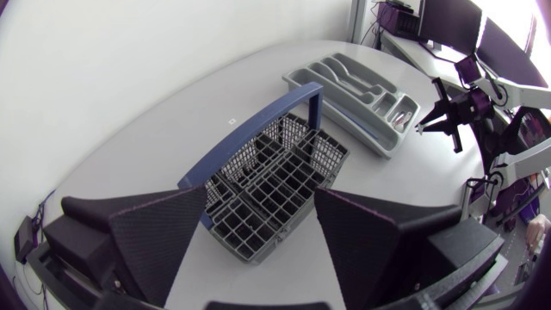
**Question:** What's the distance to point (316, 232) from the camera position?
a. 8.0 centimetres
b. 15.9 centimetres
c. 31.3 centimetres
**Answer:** c

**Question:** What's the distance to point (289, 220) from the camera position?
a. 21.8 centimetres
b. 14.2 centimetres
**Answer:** a

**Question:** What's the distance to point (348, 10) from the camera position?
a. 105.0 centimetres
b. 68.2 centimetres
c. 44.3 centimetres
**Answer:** a

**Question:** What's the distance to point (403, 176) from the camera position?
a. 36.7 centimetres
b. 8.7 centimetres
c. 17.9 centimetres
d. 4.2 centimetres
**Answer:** a

